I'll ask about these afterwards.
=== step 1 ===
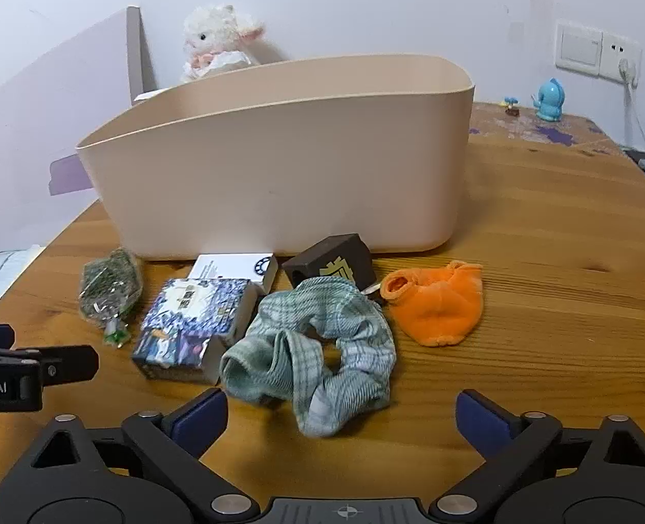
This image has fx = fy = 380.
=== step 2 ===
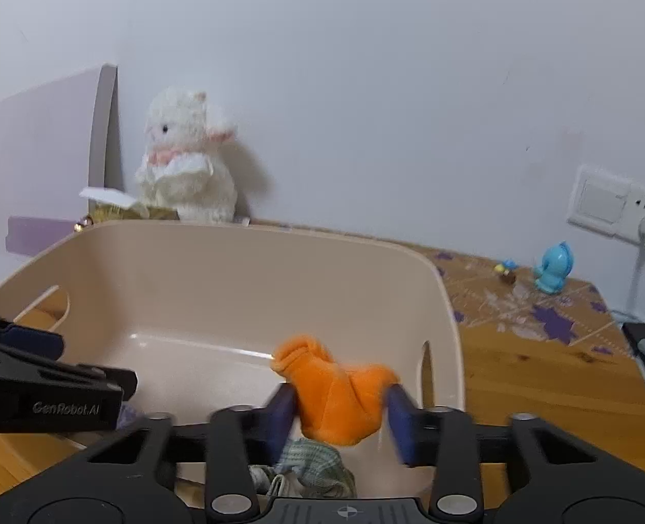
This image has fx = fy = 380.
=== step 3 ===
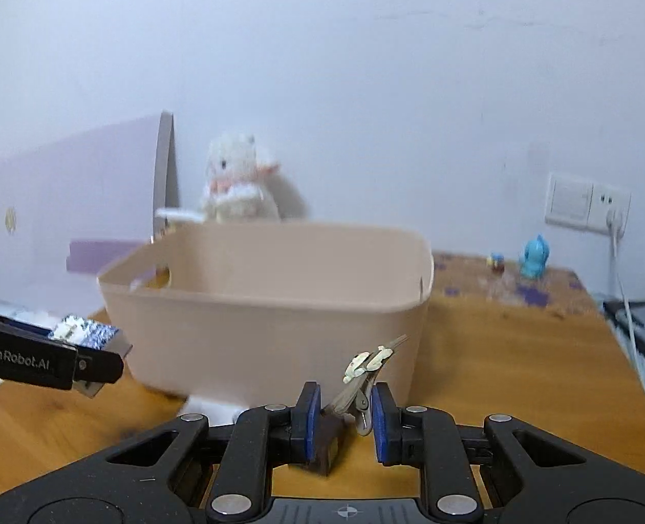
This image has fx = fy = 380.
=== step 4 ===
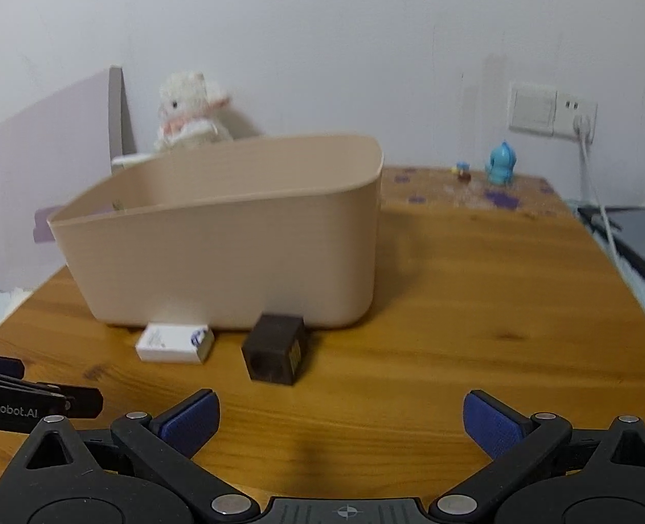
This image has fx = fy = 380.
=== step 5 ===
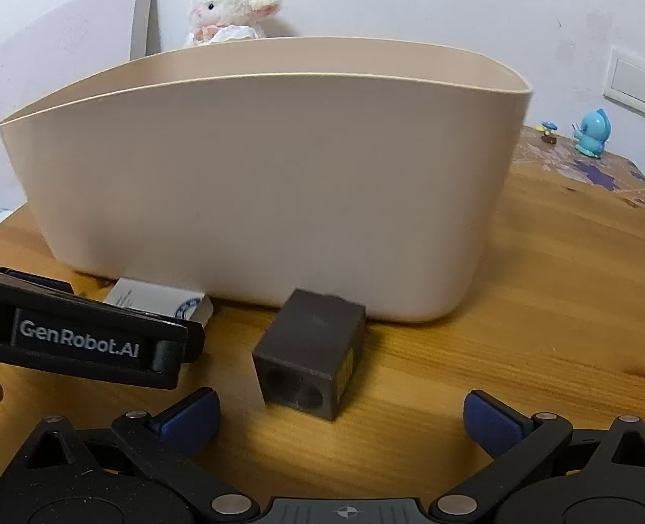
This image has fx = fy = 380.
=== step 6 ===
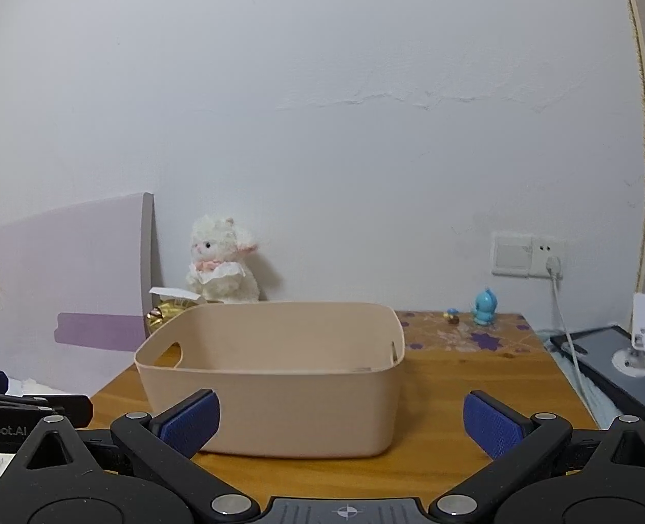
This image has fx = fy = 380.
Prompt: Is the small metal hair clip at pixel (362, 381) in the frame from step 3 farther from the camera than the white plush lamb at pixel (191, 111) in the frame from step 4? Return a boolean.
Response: false

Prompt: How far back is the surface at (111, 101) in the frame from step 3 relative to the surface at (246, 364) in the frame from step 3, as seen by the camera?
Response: about 21.7 in

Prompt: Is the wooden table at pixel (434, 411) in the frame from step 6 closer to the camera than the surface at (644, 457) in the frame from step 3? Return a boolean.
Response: false

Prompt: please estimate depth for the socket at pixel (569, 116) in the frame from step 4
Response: about 21.8 in

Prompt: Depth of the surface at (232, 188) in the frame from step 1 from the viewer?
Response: about 9.3 in

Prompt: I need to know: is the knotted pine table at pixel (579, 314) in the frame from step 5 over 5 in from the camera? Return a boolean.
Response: true

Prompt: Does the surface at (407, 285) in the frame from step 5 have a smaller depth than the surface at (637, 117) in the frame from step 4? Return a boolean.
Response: true

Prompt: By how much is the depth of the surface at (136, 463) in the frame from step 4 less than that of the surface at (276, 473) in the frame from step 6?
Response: 11.4 in

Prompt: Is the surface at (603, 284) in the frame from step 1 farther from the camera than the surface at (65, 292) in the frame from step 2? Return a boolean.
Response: false

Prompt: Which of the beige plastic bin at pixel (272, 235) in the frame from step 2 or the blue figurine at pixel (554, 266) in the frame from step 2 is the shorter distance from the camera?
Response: the beige plastic bin

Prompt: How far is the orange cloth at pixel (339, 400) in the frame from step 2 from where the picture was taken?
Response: about 4.9 in

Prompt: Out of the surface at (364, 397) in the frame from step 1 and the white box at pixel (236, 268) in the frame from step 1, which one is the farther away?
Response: the white box at pixel (236, 268) in the frame from step 1

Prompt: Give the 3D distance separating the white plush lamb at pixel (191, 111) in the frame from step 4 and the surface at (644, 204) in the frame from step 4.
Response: about 35.4 in

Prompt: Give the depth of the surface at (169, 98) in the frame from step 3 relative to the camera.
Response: about 30.7 in

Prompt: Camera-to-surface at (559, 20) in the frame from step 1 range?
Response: about 18.0 in

